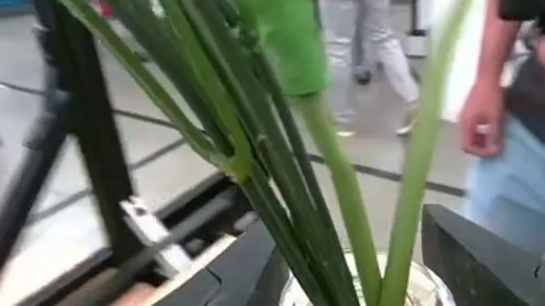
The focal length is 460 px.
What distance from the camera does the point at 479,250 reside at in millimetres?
77

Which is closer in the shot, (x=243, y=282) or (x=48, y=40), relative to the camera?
(x=243, y=282)

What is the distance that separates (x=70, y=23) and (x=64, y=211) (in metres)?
1.927

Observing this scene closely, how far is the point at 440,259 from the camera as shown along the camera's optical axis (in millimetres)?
89

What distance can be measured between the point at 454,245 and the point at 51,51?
428 millimetres

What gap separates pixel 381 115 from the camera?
2829 millimetres

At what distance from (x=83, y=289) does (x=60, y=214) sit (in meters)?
1.782

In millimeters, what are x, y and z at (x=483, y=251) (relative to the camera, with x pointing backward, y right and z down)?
(-76, 36, 17)

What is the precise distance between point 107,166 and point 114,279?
128mm

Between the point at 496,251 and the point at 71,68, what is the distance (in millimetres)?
430

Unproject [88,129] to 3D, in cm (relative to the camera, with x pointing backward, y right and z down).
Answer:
(-46.2, -17.8, -2.3)

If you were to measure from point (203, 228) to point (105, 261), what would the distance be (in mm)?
117

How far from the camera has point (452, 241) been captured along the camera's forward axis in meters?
0.083

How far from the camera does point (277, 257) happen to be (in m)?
0.083

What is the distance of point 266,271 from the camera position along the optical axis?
7.5 cm

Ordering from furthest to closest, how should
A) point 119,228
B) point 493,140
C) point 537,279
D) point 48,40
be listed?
point 493,140 → point 119,228 → point 48,40 → point 537,279

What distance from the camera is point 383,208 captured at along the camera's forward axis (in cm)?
201.0

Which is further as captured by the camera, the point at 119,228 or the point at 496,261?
the point at 119,228

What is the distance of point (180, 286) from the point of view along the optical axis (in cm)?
7.0

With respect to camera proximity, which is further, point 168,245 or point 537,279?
point 168,245

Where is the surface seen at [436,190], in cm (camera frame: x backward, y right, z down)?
(-209.7, 76.6, 17.6)

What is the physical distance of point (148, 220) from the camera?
528mm

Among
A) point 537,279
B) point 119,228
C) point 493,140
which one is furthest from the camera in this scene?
point 493,140
